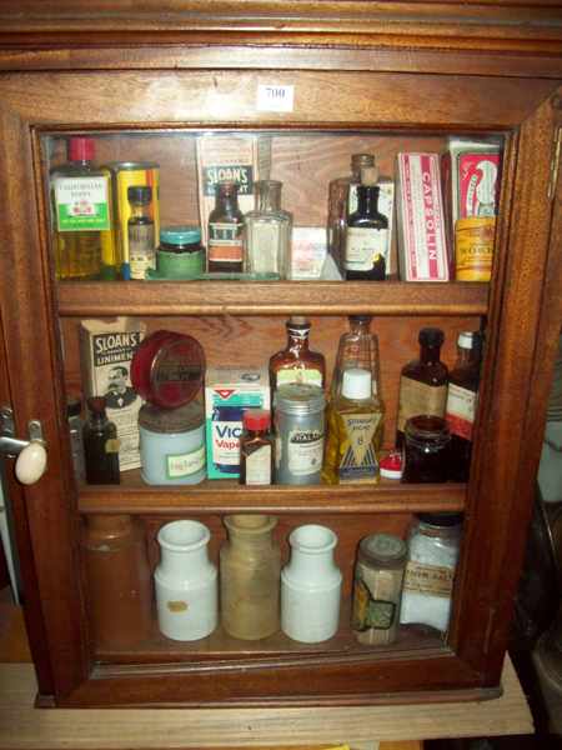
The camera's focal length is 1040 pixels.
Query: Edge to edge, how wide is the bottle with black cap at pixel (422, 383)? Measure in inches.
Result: Around 2 inches.
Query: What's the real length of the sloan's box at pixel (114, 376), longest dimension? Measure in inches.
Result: Around 6 inches.
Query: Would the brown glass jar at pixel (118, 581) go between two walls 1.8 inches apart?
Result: No.
